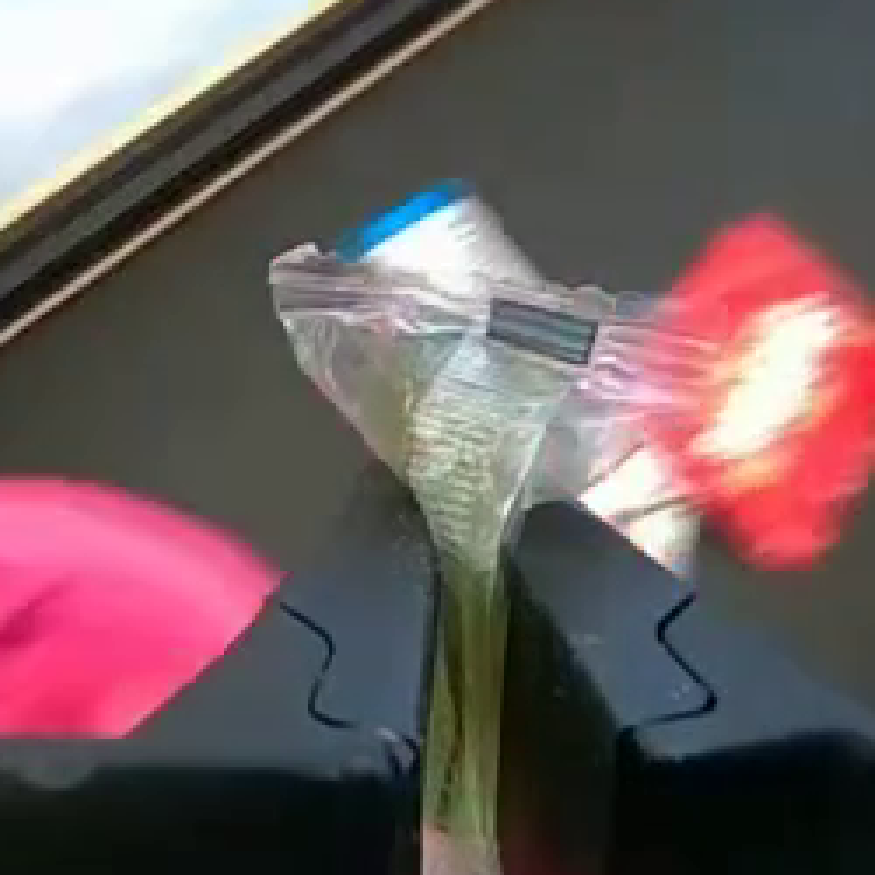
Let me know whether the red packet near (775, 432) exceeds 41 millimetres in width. Yes.
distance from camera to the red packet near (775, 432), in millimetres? 332 millimetres.
